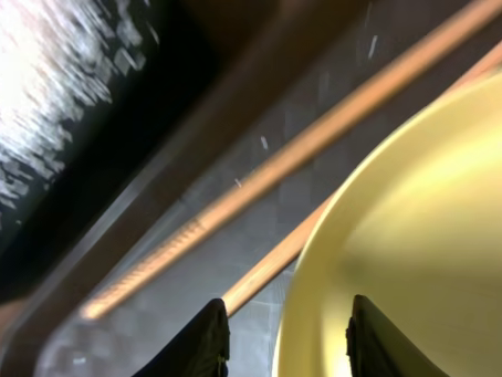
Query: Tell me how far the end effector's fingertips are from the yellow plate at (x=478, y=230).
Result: 66 millimetres
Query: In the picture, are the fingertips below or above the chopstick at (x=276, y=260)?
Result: Below
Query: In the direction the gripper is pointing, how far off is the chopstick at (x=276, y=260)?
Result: 38 millimetres
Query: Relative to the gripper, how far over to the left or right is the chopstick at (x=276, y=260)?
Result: Left: 2 millimetres
